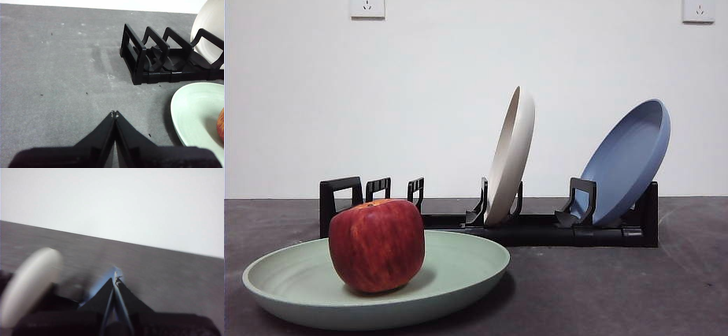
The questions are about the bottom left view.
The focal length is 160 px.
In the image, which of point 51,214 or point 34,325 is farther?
point 51,214

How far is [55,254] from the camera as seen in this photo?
37.5 cm

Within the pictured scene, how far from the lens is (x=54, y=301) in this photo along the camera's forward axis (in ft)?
1.51

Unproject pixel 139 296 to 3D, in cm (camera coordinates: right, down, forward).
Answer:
(7.9, 14.7, 50.9)

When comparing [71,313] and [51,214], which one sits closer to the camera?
[71,313]

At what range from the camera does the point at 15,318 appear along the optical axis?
0.30 metres

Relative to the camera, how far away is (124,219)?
728 millimetres

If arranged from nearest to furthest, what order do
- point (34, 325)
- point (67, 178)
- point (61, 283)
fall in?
point (34, 325)
point (61, 283)
point (67, 178)

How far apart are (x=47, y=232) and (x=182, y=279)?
674 millimetres

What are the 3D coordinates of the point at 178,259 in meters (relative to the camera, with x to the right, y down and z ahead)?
(0.281, 0.035, 0.696)

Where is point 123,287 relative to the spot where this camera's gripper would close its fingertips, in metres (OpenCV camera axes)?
(0.006, -0.001, -0.026)

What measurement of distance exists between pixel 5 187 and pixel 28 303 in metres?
0.71

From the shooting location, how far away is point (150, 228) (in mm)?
725

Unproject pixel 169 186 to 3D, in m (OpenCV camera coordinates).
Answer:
(0.211, -0.252, 0.614)

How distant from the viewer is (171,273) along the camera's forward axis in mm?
614

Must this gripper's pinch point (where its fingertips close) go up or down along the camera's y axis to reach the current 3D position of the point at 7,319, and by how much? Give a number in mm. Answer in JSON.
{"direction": "down", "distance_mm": 102}

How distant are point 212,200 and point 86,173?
51.2cm

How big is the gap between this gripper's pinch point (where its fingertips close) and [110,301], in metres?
0.03

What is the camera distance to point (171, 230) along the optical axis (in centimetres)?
70.8

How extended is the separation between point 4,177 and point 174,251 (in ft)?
2.87

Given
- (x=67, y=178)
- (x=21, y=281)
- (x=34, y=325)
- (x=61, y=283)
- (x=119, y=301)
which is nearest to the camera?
(x=34, y=325)

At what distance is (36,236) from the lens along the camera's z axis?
0.78m

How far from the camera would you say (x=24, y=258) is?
0.63 metres

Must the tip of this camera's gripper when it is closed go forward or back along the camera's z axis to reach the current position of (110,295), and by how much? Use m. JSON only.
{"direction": "back", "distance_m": 0.032}

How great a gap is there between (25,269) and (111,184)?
49.9 centimetres

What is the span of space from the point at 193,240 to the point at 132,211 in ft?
0.98

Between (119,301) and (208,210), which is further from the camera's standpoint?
(208,210)
